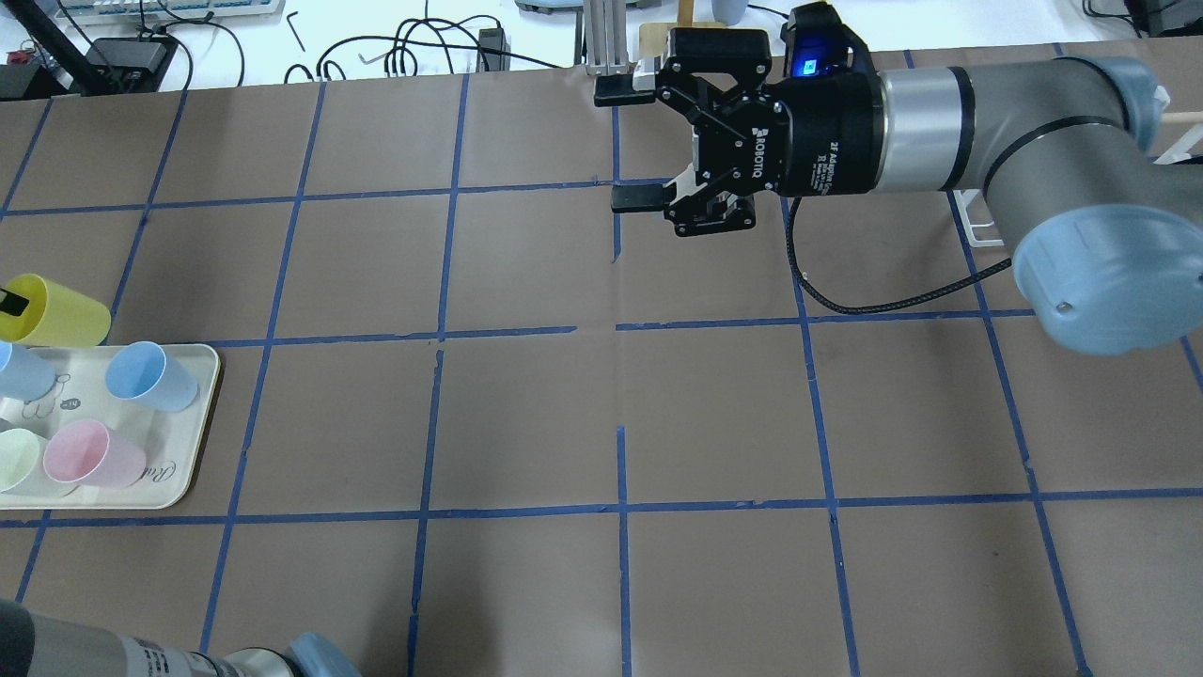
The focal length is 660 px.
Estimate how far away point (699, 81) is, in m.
0.404
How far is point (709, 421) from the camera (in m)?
0.827
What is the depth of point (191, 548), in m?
0.796
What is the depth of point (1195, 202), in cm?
31.1
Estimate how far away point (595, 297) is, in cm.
90.5
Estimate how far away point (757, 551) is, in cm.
75.6
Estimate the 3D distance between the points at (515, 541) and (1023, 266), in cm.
60.7
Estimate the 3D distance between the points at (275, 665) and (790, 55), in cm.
59.0
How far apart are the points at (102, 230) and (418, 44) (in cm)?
60.8
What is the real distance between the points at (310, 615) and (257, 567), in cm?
9.1
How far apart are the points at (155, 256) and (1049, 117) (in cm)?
110.2
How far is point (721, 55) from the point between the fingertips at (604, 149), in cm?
10.4
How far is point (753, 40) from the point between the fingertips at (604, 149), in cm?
11.5
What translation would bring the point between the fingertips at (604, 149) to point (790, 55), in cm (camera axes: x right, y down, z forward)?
13.0, -7.1, 1.8
